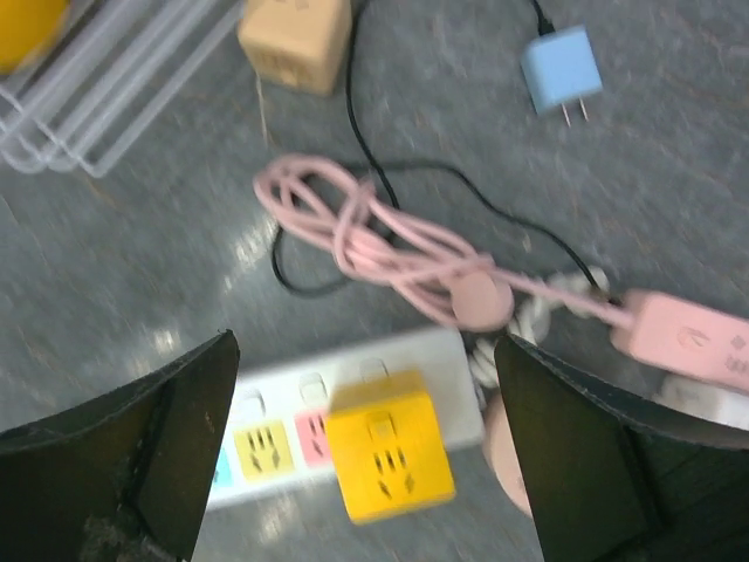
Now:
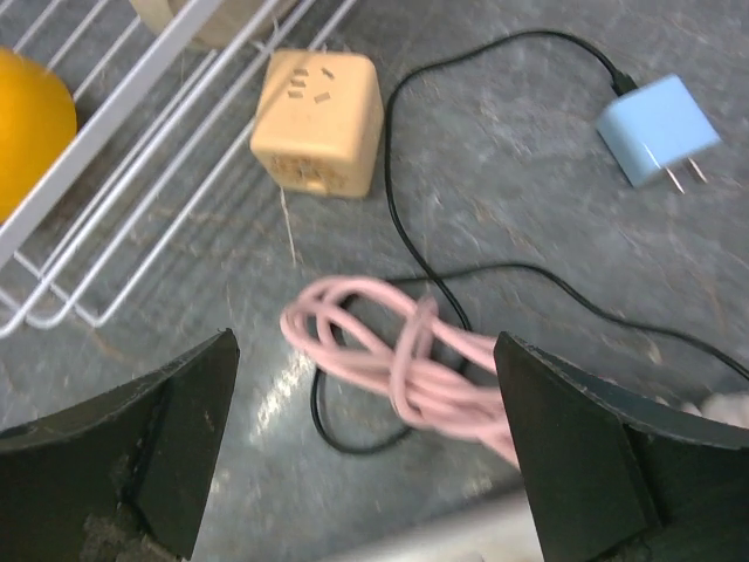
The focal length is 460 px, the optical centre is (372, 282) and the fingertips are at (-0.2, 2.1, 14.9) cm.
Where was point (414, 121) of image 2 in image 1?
[376, 33]
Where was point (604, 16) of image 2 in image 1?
out of view
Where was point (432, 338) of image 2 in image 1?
[369, 213]
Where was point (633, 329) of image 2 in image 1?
[516, 224]
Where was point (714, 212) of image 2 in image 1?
[590, 144]
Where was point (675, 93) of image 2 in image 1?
[580, 43]
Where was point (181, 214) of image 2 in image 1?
[172, 90]
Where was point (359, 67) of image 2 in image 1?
out of view
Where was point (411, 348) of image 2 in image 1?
[352, 217]
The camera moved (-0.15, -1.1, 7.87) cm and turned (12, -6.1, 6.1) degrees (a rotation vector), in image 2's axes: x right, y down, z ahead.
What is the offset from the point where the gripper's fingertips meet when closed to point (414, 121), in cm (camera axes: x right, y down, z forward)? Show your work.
Match in image 1: (376, 33)
Lens distortion: small, but the point shifts too little to triangulate reliably
Depth by eye: about 27.9 cm
Right of the camera = (x - centre x) * depth / focal length = (414 - 372) * 27.9 / 460 = 2.5 cm
Down from the camera = (y - centre y) * depth / focal length = (121 - 282) * 27.9 / 460 = -9.8 cm
From the fingertips = (right, down, depth) - fingertips = (2.5, -9.8, 27.9) - (-0.2, 2.1, 14.9) = (2.7, -11.9, 13.0) cm
Between the fingers? no
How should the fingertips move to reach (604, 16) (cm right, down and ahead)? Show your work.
Match in image 1: out of view, so can't triangulate
Depth by eye: about 27.7 cm
Right of the camera: about 14.2 cm
Down from the camera: about -16.2 cm
From the fingertips = (right, down, depth) - fingertips = (14.2, -16.2, 27.7) - (-0.2, 2.1, 14.9) = (14.4, -18.3, 12.8) cm
Between the fingers? no
